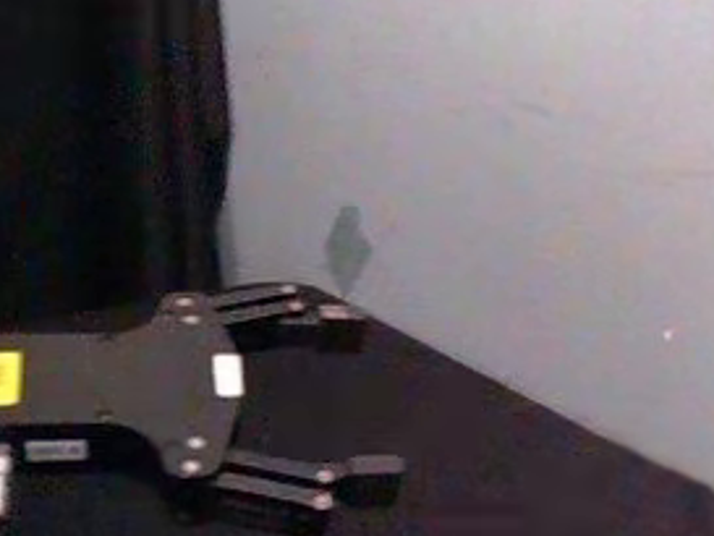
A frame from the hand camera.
**Question:** Guess how far pixel (482, 471) is from the lens. No need to be exact.
**Answer:** 0.57 m from the camera.

**Question:** Tell me the distance between pixel (482, 471) and pixel (621, 192). No need to be exact.
**Answer:** It's about 0.18 m.

**Question:** Which one is farther, camera-wise: pixel (639, 116) or pixel (315, 105)?
**Answer:** Pixel (315, 105) sits farther back.

**Question:** How far is pixel (281, 210) from where the picture was taken? No need to be exact.
**Answer:** About 0.93 m from the camera.

**Question:** How far away from the viewer does pixel (621, 192) sit? No need to be exact.
**Answer:** Pixel (621, 192) sits about 0.57 m away.

**Question:** Are the camera and pixel (27, 58) separated by more than 2 m? (Y/N)
**Answer:** N

